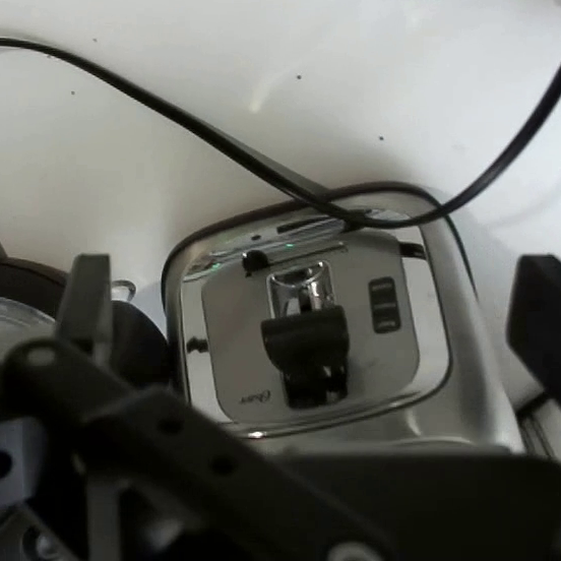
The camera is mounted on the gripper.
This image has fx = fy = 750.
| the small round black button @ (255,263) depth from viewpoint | 40.9 cm |
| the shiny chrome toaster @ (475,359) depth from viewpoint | 32.7 cm |
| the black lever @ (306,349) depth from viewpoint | 32.8 cm |
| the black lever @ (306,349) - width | 3.3 cm |
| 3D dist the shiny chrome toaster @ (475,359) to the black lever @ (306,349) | 7.4 cm |
